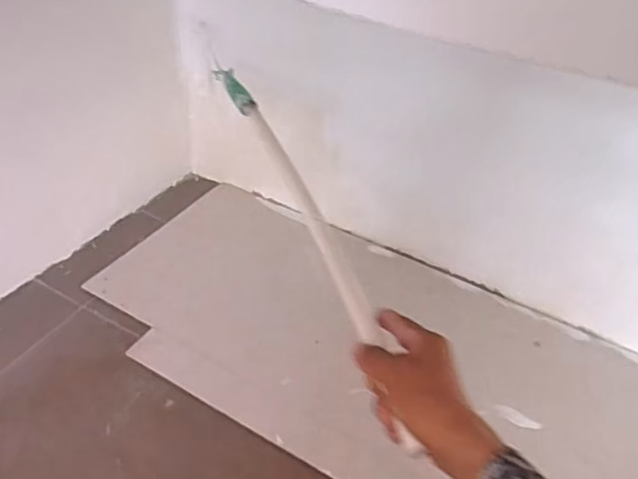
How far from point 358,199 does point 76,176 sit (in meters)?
0.539

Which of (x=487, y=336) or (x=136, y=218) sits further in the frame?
(x=136, y=218)

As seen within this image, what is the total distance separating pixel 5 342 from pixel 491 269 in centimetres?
83.8

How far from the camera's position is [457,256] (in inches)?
40.97

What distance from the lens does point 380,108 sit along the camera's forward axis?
39.28 inches

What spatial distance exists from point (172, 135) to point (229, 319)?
1.583 ft

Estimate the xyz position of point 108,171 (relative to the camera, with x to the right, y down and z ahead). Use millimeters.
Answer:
(-416, -135, 1085)

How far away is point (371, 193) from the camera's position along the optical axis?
1.072 m

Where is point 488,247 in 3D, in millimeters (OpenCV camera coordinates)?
(310, 14, 1001)

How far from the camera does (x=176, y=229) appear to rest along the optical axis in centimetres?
112.7

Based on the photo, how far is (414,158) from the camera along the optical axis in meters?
1.005

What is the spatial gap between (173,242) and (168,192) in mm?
175

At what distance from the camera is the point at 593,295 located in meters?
0.926

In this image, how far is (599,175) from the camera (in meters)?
0.815

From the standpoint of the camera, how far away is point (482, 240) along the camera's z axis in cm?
100.1

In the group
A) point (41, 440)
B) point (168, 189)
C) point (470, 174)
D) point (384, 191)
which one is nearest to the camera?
point (41, 440)

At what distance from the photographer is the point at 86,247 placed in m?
1.056

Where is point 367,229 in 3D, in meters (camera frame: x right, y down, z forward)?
(0.099, -0.020, 1.105)

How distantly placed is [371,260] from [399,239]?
3.20 inches

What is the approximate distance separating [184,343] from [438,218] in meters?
0.509

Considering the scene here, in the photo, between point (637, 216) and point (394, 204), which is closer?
point (637, 216)

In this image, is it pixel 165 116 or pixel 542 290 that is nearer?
pixel 542 290

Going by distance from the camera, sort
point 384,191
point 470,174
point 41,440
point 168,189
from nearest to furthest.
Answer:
point 41,440
point 470,174
point 384,191
point 168,189
